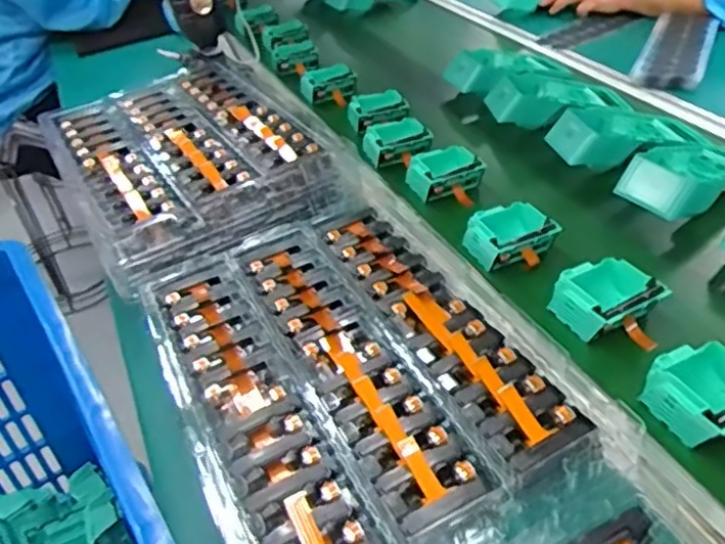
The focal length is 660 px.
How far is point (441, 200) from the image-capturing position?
0.773 m

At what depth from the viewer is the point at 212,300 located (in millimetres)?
605

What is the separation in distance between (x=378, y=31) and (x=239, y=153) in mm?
828

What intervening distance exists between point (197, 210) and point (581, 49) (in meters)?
0.789

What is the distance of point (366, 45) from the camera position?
1468 millimetres

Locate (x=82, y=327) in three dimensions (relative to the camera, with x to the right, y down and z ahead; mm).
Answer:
(-769, 153, 1820)

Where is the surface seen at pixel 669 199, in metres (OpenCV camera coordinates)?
(0.323, -0.076, 0.683)

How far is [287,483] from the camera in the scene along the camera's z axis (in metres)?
0.446

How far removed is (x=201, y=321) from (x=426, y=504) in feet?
0.882

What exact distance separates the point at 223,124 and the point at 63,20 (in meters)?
0.766

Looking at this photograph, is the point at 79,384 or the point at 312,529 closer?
the point at 312,529

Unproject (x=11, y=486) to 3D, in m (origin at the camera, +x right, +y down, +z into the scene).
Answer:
(-0.439, 0.268, 0.831)

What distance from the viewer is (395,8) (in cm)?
142.4

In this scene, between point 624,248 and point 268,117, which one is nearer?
point 624,248

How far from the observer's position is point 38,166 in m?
1.500

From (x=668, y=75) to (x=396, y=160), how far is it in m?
0.439

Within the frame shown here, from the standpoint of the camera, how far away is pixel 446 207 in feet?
2.552

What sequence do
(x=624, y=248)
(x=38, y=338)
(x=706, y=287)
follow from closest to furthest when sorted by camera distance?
1. (x=706, y=287)
2. (x=624, y=248)
3. (x=38, y=338)

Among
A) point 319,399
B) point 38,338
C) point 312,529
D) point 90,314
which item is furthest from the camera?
point 90,314

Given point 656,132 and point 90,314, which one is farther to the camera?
point 90,314

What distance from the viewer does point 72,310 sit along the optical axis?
183.1 cm

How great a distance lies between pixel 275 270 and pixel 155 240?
0.405ft

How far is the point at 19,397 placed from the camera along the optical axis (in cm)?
77.9
